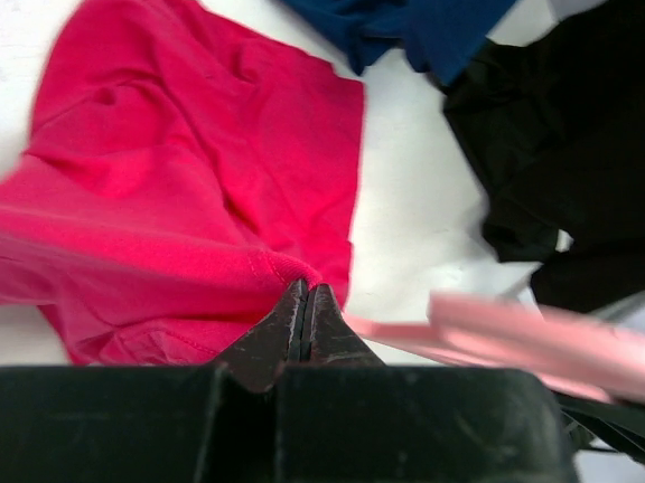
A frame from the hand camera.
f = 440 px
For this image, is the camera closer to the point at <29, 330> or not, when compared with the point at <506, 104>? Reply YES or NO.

YES

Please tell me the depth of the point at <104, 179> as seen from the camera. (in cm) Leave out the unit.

33.7

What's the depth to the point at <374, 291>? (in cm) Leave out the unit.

46.4

